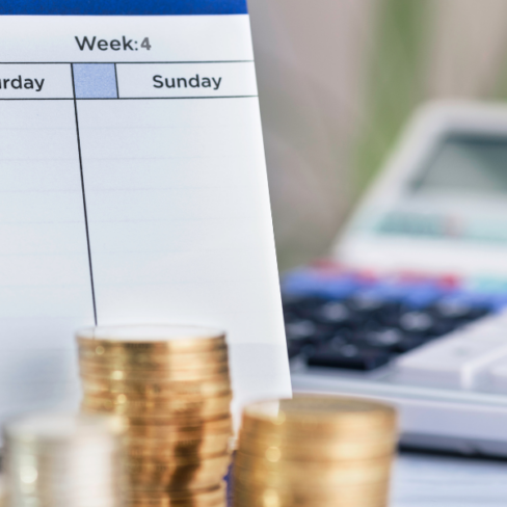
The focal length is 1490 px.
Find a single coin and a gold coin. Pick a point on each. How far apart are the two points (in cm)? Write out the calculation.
Single coin: pixel (318, 416), depth: about 20.7 cm
Gold coin: pixel (313, 449), depth: about 20.5 cm
Offset across the image: about 0.4 cm
Depth offset = 20.7 - 20.5 = 0.2 cm
Straight-line distance = sqrt(offset across the image^2 + depth offset^2) = sqrt(0.4^2 + 0.2^2) = 0.4 cm
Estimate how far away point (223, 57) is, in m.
0.245
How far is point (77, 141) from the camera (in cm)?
24.0
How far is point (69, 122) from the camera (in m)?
0.240
